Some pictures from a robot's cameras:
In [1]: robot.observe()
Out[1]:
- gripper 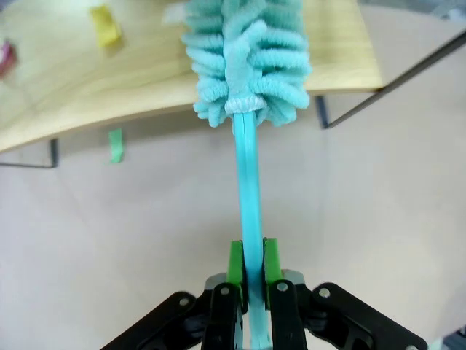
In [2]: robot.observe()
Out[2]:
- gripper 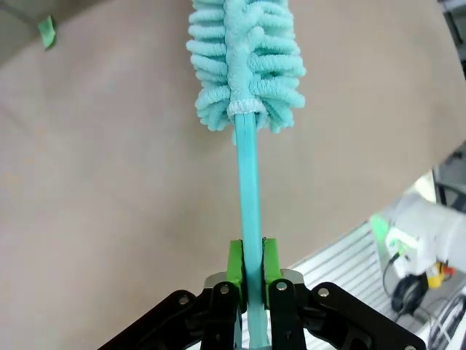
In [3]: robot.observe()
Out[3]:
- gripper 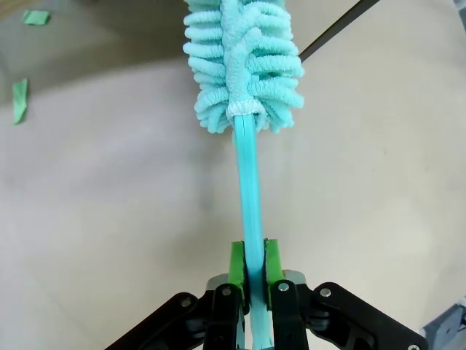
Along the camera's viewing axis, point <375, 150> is 26.8 cm out.
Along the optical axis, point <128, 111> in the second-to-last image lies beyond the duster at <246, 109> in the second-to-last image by 15.1 cm.
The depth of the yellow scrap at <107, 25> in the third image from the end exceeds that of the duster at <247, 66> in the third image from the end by 6.0 cm.
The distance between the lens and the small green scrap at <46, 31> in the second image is 22.6 cm.
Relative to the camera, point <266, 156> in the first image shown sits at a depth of 33.3 cm.
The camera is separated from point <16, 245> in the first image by 34.0 cm.
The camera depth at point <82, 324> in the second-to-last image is 28.8 cm.
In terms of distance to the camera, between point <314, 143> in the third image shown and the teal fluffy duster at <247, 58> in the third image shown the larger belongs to point <314, 143> in the third image shown.
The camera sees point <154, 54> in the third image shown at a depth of 21.9 cm.
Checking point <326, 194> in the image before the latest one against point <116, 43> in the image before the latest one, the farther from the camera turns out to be point <326, 194> in the image before the latest one.
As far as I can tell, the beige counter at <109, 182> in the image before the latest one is 27.5 cm from the camera.
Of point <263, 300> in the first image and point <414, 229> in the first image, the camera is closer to point <263, 300> in the first image.
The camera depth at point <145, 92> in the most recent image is 22.1 cm.
